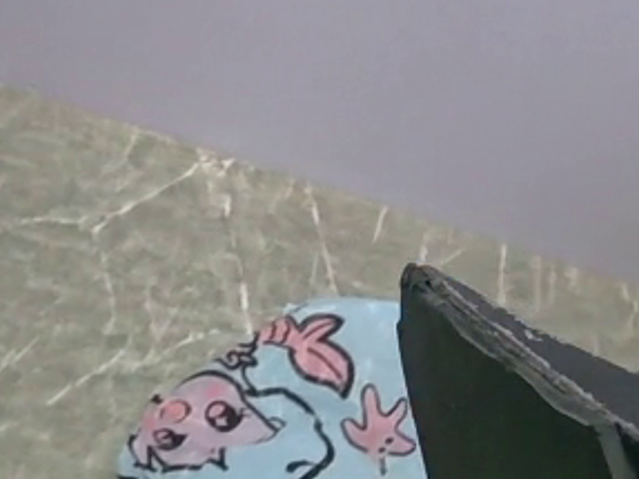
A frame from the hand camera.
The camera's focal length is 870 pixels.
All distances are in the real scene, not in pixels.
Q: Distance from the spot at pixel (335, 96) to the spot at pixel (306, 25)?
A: 0.087m
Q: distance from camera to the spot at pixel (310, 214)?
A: 0.900m
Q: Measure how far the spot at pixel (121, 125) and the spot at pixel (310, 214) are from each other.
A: 0.212m
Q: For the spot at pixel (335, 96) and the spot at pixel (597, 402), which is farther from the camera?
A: The spot at pixel (335, 96)
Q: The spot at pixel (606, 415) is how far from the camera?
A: 0.090m
